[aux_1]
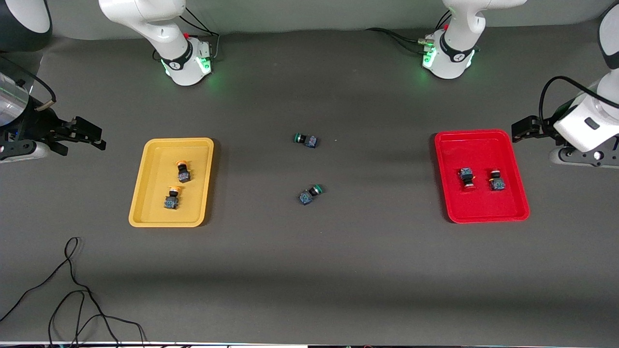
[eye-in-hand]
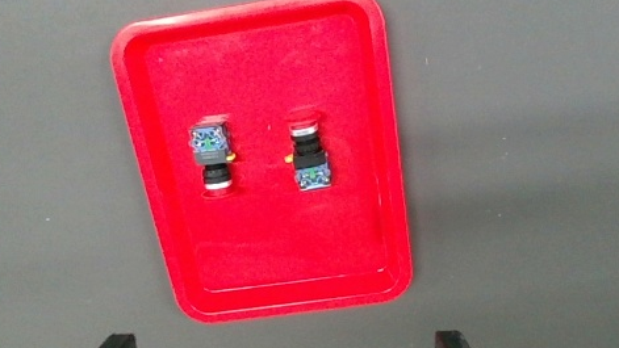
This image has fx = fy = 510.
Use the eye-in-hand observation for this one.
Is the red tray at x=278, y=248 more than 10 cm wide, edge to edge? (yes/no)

Yes.

